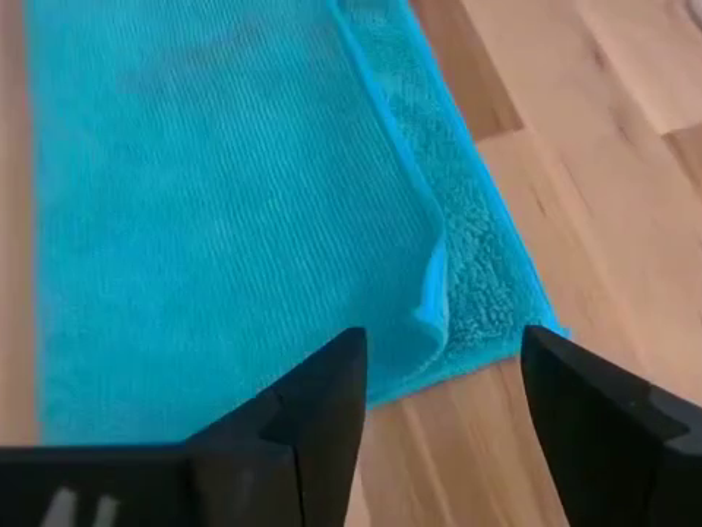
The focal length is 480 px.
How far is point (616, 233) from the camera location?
5.75 inches

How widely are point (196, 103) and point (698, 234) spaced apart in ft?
0.628

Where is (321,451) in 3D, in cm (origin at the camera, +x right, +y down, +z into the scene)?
(-0.4, 2.7, 6.9)

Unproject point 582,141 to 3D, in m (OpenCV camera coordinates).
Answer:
(0.083, -0.044, 0.162)

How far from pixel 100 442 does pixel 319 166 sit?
0.112m

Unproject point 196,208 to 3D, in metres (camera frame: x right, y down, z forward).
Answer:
(-0.055, -0.020, 0.178)

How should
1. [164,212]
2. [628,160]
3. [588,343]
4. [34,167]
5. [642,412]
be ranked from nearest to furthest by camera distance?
[642,412]
[588,343]
[628,160]
[164,212]
[34,167]

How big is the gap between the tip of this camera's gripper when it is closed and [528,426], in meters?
0.044

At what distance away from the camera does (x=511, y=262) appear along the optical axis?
5.72 inches

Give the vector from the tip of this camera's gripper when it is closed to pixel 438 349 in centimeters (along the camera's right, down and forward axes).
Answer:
(0.4, 0.7, 3.2)

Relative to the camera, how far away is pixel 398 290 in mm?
150

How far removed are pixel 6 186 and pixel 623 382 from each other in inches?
8.79

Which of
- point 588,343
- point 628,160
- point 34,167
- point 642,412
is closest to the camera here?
point 642,412

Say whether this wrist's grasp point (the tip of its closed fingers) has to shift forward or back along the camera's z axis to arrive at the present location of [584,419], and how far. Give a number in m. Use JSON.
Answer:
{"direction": "back", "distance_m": 0.034}

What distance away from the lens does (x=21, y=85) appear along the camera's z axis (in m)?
0.222

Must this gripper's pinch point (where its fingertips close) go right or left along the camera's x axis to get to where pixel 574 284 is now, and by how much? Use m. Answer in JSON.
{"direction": "right", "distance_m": 0.047}

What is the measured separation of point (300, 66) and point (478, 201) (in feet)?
0.317

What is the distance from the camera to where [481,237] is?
151 mm

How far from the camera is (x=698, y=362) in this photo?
12.6 centimetres

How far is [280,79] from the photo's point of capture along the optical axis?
0.646 ft

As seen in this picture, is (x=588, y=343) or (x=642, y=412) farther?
(x=588, y=343)

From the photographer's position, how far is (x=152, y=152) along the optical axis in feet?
0.632

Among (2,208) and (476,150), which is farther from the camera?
(2,208)

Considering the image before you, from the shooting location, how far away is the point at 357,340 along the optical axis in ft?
0.315

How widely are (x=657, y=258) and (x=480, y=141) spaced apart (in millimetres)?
72

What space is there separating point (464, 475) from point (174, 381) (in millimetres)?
91

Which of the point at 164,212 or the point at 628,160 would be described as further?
the point at 164,212
